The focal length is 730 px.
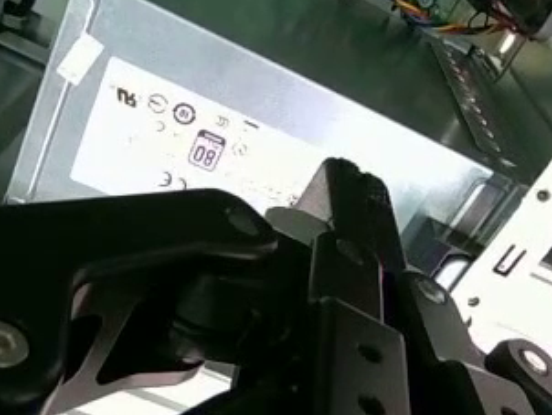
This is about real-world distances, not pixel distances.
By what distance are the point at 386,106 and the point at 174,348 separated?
13.0 cm

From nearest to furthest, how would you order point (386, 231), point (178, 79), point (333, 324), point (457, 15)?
point (333, 324) < point (386, 231) < point (178, 79) < point (457, 15)

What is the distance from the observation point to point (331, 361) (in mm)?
86

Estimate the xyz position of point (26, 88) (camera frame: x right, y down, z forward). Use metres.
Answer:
(-0.114, -0.054, 0.337)

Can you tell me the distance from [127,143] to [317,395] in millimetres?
154

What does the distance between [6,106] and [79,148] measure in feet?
0.375

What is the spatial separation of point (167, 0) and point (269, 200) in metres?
0.065

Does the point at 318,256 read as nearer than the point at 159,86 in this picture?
Yes

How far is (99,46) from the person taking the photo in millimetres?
206

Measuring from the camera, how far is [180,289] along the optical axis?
0.347 ft

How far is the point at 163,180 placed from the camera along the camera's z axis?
0.737 feet

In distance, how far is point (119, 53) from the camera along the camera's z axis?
0.207 meters

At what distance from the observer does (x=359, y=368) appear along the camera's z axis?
0.285 ft

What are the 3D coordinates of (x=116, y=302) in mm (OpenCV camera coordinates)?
(-21, 13, 97)

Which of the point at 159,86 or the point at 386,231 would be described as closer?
the point at 386,231

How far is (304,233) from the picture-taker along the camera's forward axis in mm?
131

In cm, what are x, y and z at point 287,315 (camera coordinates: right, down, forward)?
(0.2, 1.6, 10.9)

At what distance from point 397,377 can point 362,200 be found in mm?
64

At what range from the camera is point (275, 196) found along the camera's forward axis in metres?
0.225

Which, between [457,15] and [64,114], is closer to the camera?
[64,114]

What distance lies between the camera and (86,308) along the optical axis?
0.091 metres

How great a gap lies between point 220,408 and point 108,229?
3.0 cm

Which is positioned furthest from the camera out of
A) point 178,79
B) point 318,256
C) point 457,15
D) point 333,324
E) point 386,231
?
point 457,15
